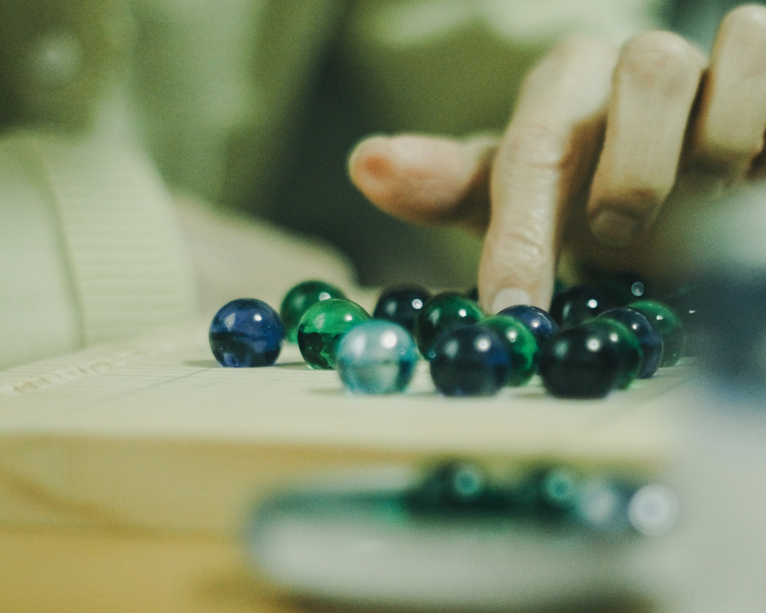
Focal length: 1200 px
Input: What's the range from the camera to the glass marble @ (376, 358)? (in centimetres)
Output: 23.8
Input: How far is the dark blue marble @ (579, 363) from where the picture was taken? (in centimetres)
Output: 23.2
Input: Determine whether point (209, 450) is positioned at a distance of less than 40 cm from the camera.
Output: yes
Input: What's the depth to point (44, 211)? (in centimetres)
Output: 35.2
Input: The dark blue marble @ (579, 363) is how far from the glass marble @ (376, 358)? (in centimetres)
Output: 4.0
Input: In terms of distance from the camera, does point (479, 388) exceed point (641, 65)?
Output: no
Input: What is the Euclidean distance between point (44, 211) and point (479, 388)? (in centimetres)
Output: 17.2
